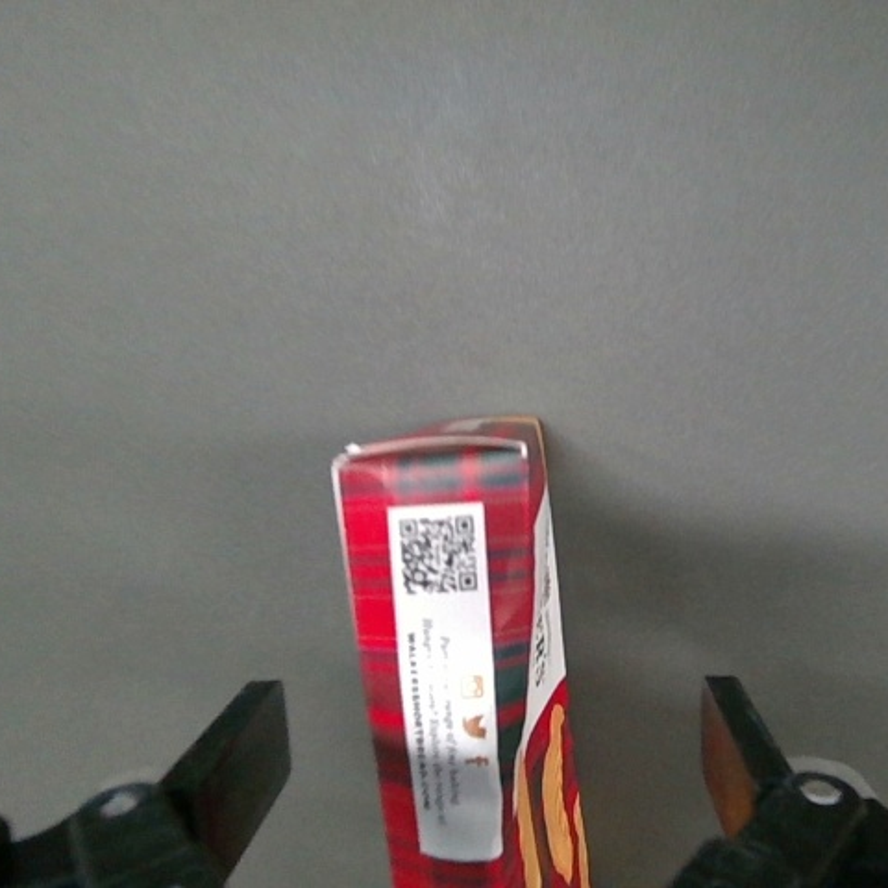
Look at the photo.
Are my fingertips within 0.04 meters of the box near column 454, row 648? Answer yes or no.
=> yes
